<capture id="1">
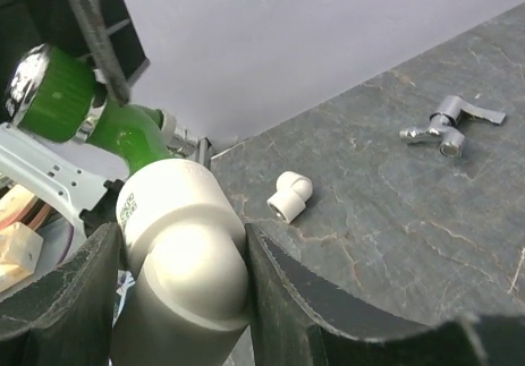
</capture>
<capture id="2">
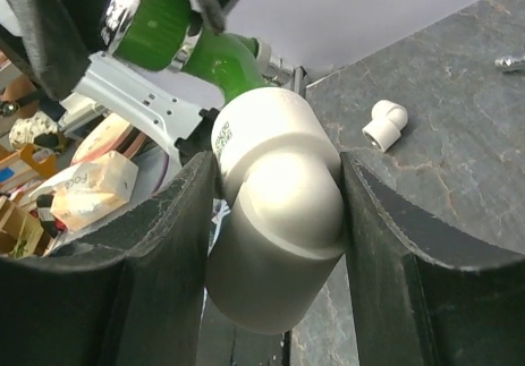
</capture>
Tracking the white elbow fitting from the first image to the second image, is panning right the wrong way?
No.

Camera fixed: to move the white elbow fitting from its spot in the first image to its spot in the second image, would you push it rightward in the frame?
Yes.

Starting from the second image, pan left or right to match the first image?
Right.

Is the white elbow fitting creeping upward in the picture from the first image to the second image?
Yes.

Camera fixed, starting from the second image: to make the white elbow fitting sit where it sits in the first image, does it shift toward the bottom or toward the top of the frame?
Toward the bottom.

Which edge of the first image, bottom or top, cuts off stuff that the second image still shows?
Bottom.

